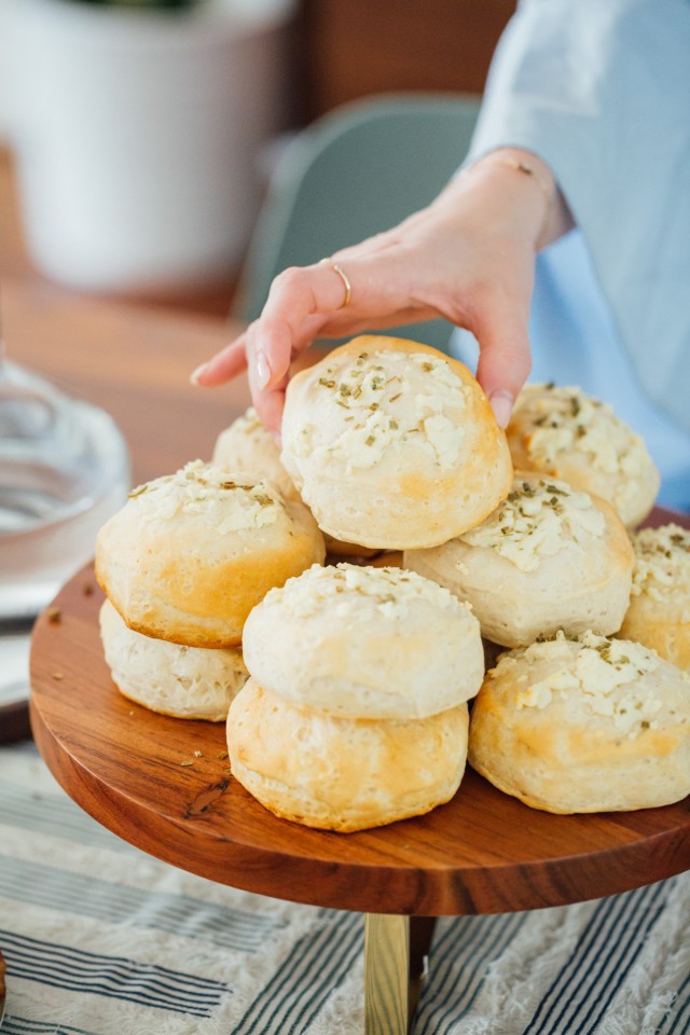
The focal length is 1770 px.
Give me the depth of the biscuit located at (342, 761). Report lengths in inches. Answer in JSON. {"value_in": 20.7}
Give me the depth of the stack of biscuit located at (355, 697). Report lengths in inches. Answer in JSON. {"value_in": 20.5}
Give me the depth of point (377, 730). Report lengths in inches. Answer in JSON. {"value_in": 20.9}
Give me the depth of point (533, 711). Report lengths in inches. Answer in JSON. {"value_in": 21.4}
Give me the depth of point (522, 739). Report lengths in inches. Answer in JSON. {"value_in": 21.3}
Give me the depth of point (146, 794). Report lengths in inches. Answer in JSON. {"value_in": 21.2}
